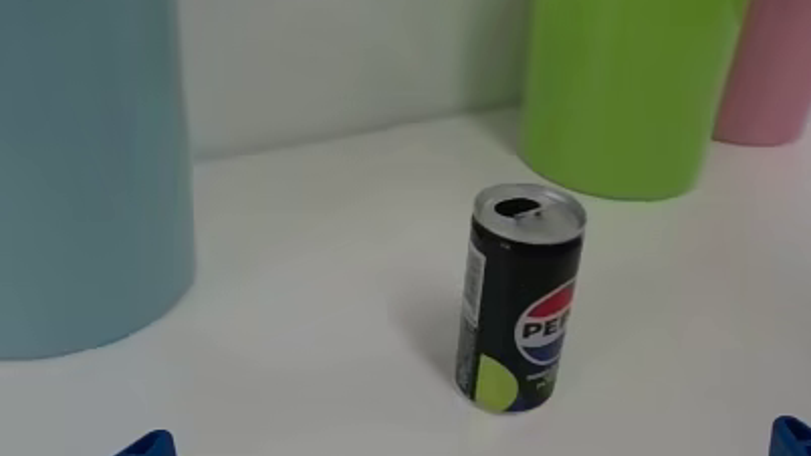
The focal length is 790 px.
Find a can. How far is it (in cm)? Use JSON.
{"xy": [523, 257], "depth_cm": 34.6}
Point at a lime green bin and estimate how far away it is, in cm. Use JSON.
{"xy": [640, 7], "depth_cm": 52.6}
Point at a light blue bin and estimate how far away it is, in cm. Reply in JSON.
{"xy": [95, 182], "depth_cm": 35.9}
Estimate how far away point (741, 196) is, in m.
0.625
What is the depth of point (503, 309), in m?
0.361
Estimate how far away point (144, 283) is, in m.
0.406
